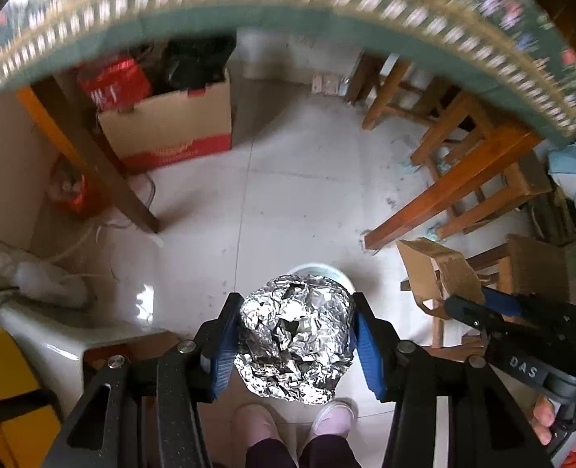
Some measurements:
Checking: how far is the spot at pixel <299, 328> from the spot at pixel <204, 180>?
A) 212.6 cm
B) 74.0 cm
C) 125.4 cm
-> B)
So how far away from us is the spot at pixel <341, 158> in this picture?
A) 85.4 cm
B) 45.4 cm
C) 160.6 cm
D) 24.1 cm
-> A)
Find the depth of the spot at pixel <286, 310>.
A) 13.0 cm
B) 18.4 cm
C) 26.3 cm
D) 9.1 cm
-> D)
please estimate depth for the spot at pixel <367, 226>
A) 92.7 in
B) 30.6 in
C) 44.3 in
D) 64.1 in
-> B)
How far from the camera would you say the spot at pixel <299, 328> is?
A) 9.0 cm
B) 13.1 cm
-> A)
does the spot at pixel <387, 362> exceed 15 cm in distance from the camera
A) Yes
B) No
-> B)
